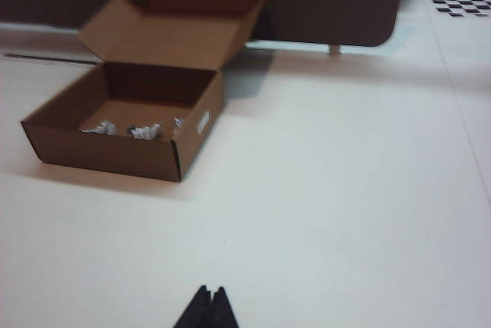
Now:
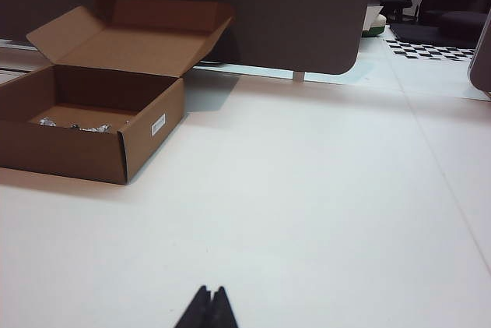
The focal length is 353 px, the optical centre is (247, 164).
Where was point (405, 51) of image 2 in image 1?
[450, 7]
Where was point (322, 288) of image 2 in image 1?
[354, 280]
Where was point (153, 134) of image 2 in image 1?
[200, 132]
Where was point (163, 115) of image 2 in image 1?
[207, 113]
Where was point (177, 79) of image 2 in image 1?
[216, 73]
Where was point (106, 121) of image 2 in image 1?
[157, 117]
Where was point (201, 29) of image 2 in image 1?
[236, 11]
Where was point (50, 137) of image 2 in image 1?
[115, 144]
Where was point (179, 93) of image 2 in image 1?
[219, 87]
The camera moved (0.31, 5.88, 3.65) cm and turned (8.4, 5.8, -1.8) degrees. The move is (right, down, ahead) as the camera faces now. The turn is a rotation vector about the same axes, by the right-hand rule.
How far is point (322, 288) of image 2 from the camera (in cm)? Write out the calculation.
Same point in image 1: (354, 280)
Lens distortion: small
Corrected for the turn = (354, 280) rotated by (-8.4, -5.8, 1.8) degrees = (317, 340)
Parallax in y = 340 - 288 = 52 px
Pixels from centre = 340 - 164 = 176 px
Depth = (focal length * move down - pixels from centre * move ahead) / parallax = (353 * 5.88 - 176 * 3.65) / 52 = (2075.64 - 642.4) / 52 = 1433.24 / 52 = 27.6 cm
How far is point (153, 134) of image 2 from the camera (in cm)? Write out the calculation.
Same point in image 1: (200, 132)
Lens distortion: small
Corrected for the turn = (200, 132) rotated by (-8.4, -5.8, 1.8) degrees = (163, 182)
Parallax in y = 182 - 134 = 48 px
Pixels from centre = 182 - 164 = 18 px
Depth = (focal length * move down - pixels from centre * move ahead) / parallax = (353 * 5.88 - 18 * 3.65) / 48 = (2075.64 - 65.7) / 48 = 2009.94 / 48 = 41.9 cm
